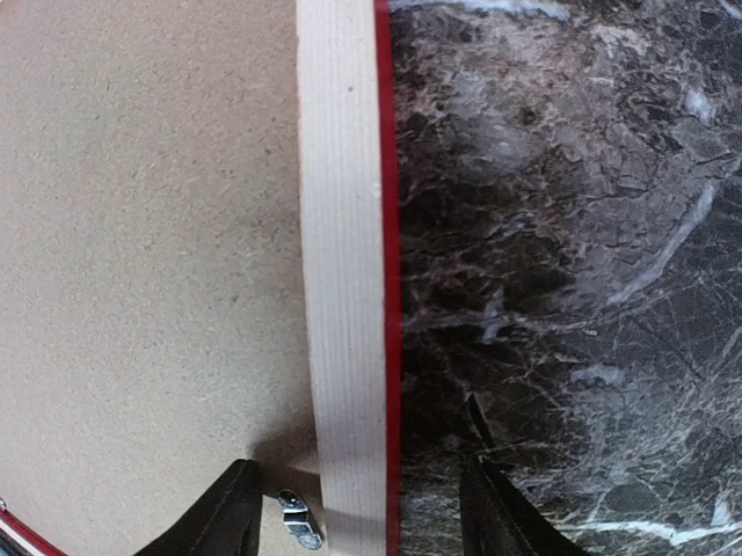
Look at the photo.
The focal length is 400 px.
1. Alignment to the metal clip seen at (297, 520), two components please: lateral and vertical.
Left: 1.9 cm and down: 2.2 cm.
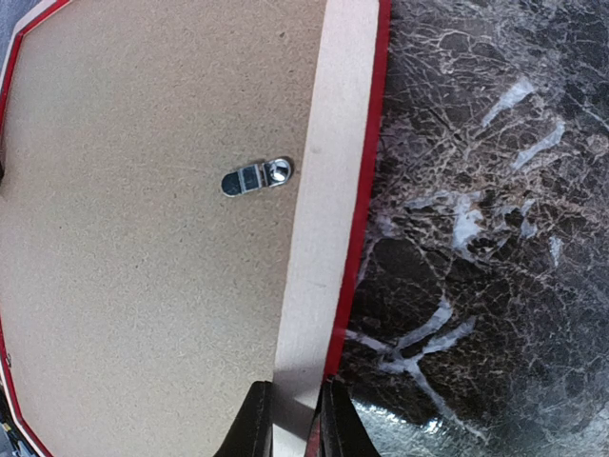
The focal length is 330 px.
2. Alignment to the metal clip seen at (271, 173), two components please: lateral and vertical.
Left: 0.8 cm and up: 5.9 cm.
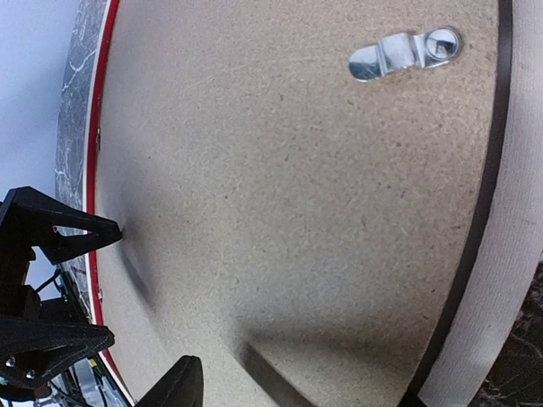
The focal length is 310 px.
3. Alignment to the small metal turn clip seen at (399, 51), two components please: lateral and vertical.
Right: 2.8 cm and up: 9.6 cm.
